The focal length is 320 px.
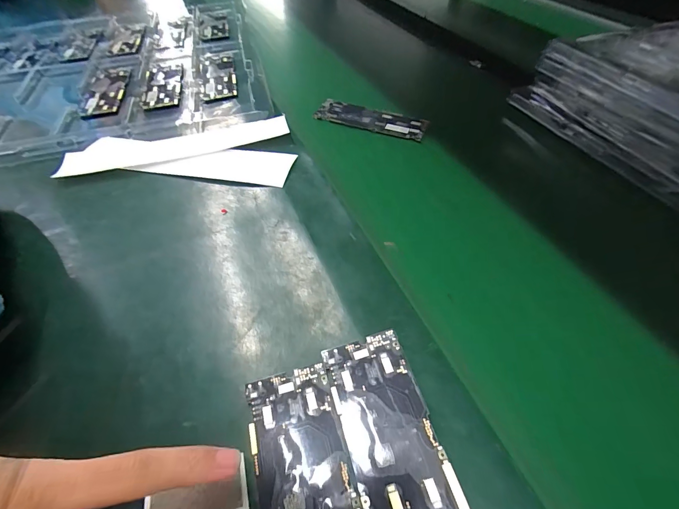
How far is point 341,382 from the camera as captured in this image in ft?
0.589

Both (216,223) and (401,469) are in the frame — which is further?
(216,223)

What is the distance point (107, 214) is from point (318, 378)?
0.224 m

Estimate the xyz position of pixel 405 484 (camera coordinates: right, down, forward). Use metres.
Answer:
(0.031, 0.107, 0.150)

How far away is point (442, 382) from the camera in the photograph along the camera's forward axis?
0.181 meters

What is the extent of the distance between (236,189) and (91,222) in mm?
118

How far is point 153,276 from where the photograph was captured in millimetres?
231

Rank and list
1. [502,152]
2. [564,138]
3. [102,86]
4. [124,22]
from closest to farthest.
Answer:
[564,138]
[502,152]
[102,86]
[124,22]

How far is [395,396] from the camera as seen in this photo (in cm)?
17.2

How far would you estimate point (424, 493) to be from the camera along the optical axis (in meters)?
0.147

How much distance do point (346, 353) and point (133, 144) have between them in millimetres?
314

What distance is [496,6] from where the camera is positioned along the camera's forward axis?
1.857ft

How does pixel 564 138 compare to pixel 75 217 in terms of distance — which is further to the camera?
pixel 564 138

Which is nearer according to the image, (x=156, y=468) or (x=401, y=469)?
(x=156, y=468)

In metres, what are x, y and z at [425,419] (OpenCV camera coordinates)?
(0.044, 0.084, 0.164)

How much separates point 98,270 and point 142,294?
0.046 meters

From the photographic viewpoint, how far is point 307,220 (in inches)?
10.23

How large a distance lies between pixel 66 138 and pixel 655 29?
0.618m

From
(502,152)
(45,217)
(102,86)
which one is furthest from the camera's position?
(102,86)

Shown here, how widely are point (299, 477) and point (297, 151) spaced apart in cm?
25.9

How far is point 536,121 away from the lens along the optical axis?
0.338 m

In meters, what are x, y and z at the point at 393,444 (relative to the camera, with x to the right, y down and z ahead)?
(0.027, 0.094, 0.159)

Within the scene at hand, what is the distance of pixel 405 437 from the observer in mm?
161
